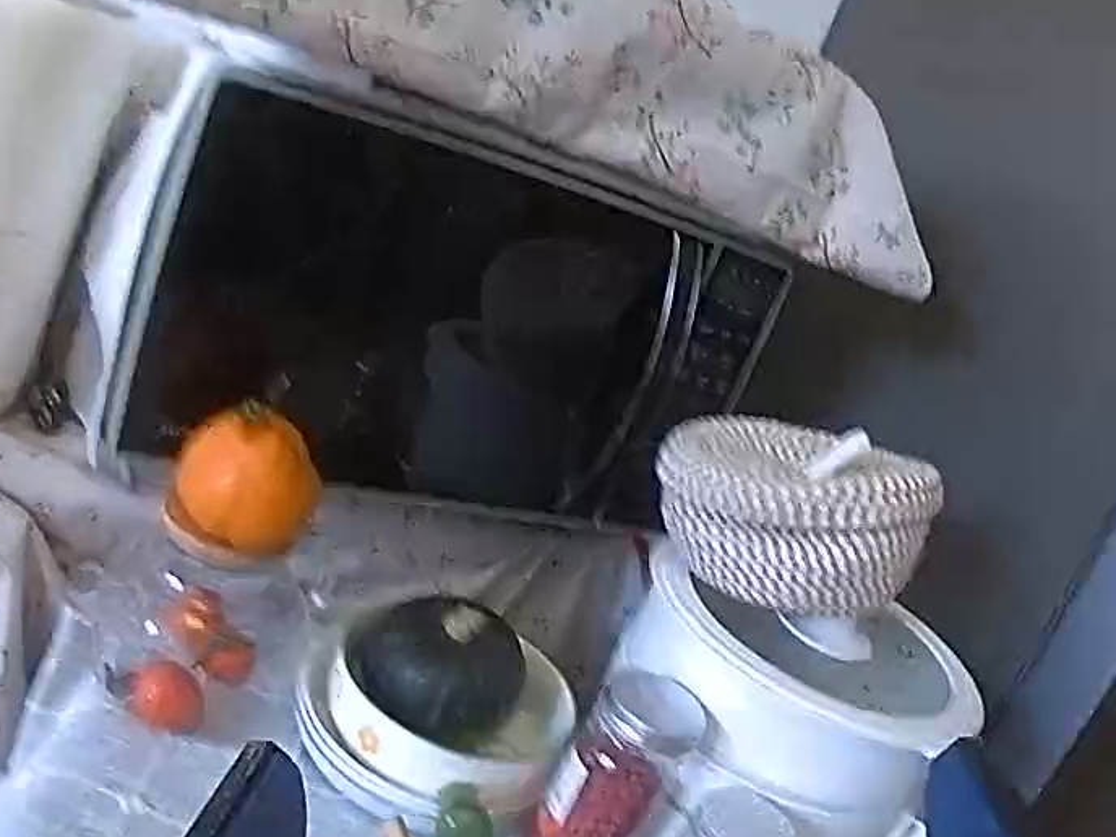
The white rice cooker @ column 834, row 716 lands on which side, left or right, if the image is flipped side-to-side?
left
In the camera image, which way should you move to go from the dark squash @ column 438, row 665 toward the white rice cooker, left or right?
right
